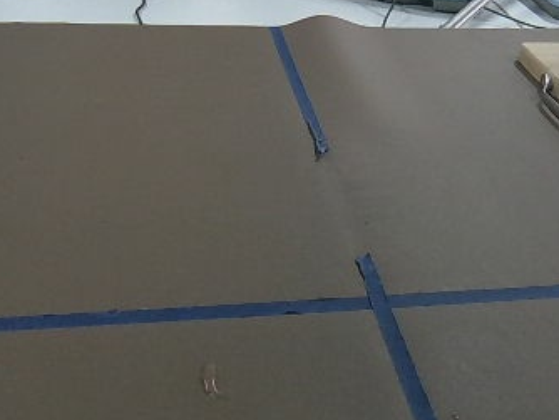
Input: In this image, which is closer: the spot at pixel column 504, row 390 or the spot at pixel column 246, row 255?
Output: The spot at pixel column 504, row 390
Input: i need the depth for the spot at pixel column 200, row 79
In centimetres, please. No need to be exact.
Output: 63 centimeters
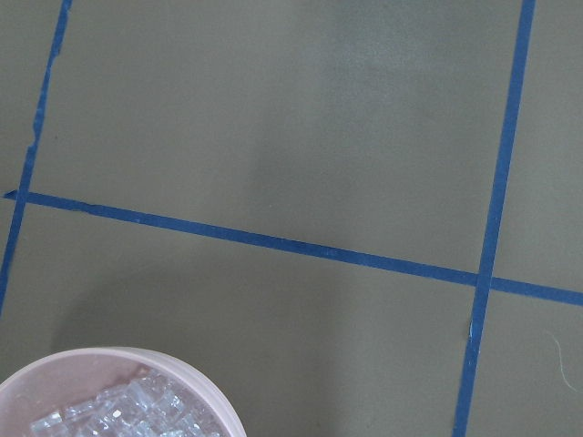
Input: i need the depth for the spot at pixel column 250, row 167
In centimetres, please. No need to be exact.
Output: 36 centimeters
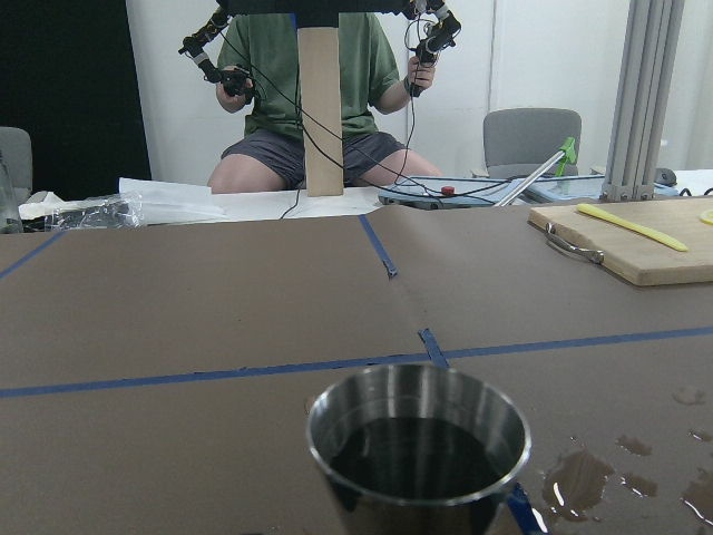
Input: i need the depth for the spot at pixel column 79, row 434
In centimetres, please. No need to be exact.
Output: 30 centimeters
